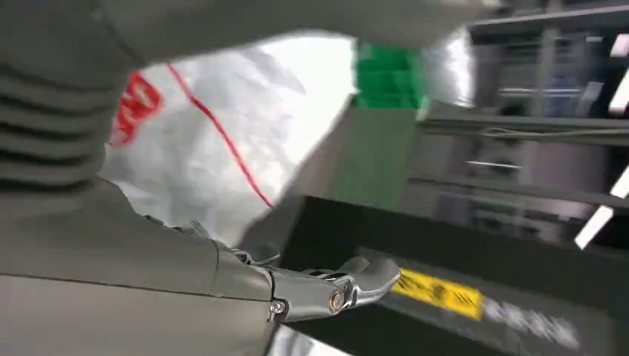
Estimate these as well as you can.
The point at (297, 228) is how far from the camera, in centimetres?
about 37.0 cm
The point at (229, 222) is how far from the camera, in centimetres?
about 29.4 cm
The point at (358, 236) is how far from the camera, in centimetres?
about 33.2 cm
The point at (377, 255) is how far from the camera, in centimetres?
about 31.3 cm
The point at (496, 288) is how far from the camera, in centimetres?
about 25.7 cm
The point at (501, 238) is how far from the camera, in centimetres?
about 27.2 cm
